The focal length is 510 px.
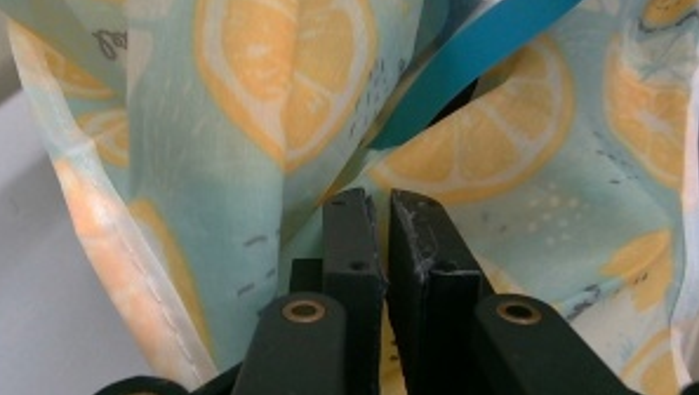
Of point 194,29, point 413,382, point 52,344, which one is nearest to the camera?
point 413,382

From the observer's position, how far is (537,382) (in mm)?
60

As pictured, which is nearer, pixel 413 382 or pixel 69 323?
pixel 413 382

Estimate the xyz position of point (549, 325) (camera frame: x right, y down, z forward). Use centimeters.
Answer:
(2.8, 1.8, 7.1)

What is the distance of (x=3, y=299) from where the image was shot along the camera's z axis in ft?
0.499

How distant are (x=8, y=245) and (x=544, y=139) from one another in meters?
0.166

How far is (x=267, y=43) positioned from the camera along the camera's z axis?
4.11 inches

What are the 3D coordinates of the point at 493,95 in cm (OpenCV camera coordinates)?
(3.7, -2.6, 13.6)

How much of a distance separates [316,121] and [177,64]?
36mm

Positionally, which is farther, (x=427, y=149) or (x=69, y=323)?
(x=69, y=323)

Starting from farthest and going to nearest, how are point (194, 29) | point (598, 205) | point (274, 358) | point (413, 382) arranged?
point (598, 205), point (194, 29), point (413, 382), point (274, 358)

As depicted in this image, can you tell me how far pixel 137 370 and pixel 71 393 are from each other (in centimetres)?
2.0

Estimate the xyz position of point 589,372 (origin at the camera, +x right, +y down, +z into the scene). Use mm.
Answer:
(29, 21, 62)

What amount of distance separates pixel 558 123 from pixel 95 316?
152 millimetres

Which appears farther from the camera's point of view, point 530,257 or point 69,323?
point 69,323

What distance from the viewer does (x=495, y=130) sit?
5.35 inches

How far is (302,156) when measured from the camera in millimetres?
101

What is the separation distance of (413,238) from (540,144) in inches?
2.47

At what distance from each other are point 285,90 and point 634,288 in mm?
91

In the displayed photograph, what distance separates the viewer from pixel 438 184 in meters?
0.123

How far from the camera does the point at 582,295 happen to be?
0.118 metres

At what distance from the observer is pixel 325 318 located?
72 mm

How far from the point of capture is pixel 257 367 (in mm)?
62
